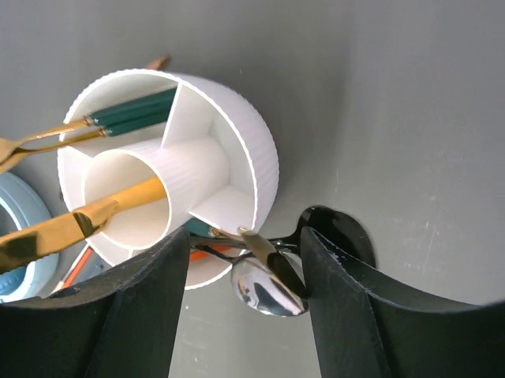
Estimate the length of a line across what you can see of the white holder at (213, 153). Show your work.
Actual size ≈ 16.0 cm
Edge pixels: (60, 182), (268, 130)
Size in the image = sqrt((268 - 60)^2 + (182 - 130)^2) = 214 px
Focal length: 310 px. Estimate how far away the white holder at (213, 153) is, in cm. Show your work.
Depth = focal length * actual size / size in the image = 310 * 16.0 / 214 = 23.2 cm
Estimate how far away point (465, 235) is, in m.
0.236
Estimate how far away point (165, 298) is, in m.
0.106
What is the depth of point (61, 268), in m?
0.408
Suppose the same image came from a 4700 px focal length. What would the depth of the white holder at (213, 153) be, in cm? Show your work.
Depth = focal length * actual size / size in the image = 4700 * 16.0 / 214 = 351.4 cm
